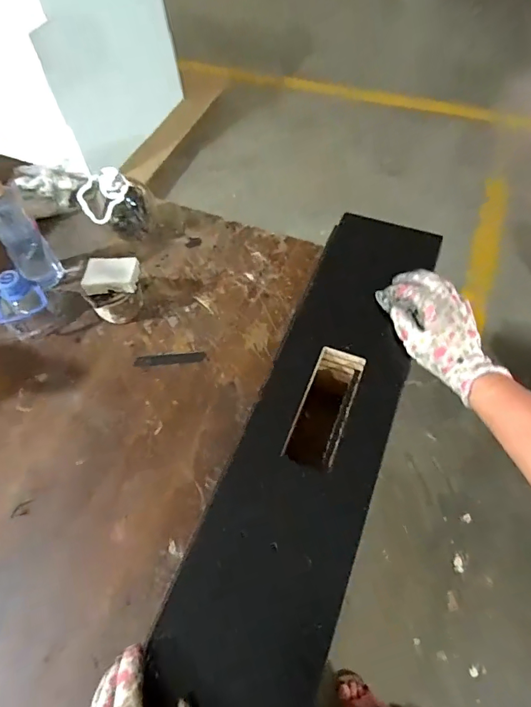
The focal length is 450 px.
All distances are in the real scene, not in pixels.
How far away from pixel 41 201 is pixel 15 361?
0.295 meters

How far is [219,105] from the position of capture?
6.986 feet

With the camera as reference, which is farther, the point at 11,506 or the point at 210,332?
the point at 210,332

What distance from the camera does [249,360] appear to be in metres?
0.615

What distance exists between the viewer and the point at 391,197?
2.403 m

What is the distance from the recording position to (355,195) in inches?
95.10

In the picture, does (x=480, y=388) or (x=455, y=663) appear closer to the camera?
(x=480, y=388)

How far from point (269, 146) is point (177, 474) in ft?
6.930

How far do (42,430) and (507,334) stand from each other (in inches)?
64.63

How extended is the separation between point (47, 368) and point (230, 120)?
1935 mm

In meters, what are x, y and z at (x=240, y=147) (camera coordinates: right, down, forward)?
(-0.123, -1.030, 2.228)

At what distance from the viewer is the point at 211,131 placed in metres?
2.143

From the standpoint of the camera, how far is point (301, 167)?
2336 mm

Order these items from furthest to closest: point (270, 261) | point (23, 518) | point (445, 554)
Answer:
point (445, 554), point (270, 261), point (23, 518)

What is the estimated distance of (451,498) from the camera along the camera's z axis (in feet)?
4.167

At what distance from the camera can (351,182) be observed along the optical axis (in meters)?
2.386

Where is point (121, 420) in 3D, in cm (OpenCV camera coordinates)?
(-18.5, 8.7, 57.5)

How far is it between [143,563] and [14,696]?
154 mm

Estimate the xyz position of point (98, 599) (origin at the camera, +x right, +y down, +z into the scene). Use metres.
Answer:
(-0.175, 0.257, 0.466)

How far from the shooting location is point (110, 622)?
0.454m

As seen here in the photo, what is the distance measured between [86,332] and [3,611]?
1.148 feet

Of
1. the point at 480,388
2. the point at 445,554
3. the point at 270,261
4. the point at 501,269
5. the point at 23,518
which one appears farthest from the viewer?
the point at 501,269
